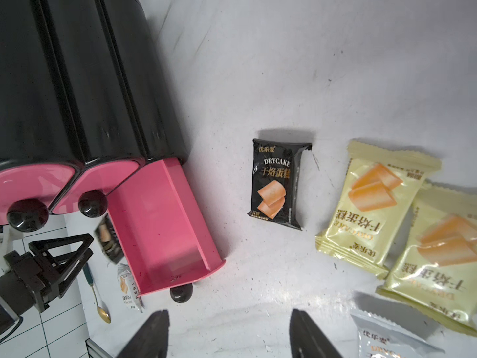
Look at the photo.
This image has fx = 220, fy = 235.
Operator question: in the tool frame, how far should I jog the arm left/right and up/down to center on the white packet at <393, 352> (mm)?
126 mm to the right, 89 mm down

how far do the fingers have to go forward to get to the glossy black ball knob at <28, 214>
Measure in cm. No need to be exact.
11 cm

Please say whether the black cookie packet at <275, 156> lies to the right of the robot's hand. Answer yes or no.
yes

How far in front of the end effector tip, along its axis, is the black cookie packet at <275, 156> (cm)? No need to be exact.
12 cm

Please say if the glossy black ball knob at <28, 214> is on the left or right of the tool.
left

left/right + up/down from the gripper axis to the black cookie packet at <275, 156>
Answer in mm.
37 mm to the right, 32 mm up

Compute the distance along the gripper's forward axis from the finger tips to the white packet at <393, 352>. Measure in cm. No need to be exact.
4 cm

